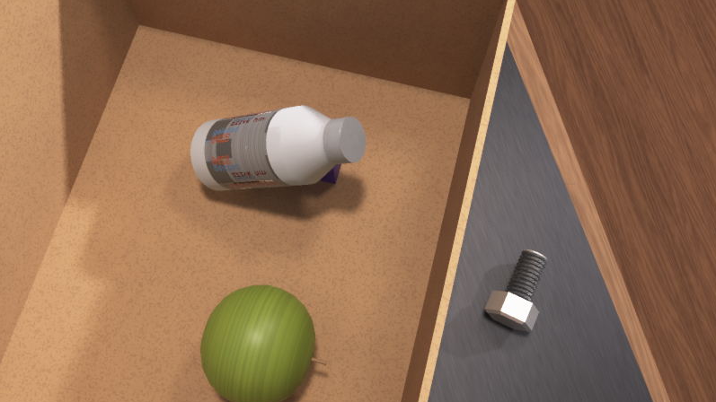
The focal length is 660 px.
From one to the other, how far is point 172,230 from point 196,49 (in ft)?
0.52

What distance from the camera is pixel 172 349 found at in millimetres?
489

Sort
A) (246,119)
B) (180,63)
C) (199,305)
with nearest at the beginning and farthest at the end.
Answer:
(246,119), (199,305), (180,63)

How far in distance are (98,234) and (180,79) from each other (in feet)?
0.47

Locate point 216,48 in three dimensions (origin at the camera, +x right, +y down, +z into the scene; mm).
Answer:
(-121, -130, 564)

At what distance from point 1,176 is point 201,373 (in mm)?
194

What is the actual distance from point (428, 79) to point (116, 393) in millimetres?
336

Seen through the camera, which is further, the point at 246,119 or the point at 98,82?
the point at 98,82

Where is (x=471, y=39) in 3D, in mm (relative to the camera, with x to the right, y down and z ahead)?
(79, -113, 466)

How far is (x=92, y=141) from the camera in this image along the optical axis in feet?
1.77

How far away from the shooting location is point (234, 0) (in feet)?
1.62

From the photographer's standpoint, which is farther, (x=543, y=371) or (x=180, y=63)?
(x=180, y=63)

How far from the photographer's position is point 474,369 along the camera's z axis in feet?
1.59

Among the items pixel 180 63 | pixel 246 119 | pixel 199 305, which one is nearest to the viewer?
pixel 246 119

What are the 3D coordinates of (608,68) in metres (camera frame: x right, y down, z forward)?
(0.599, -0.317, 1.599)

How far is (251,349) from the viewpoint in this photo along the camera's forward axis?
41.0cm

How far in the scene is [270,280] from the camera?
0.50 meters

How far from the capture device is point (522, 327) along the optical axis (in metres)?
0.47

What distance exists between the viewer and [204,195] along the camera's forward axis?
52.5 cm

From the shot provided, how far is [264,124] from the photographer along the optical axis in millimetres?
445

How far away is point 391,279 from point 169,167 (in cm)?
19.9

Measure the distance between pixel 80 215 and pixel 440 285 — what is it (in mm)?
311
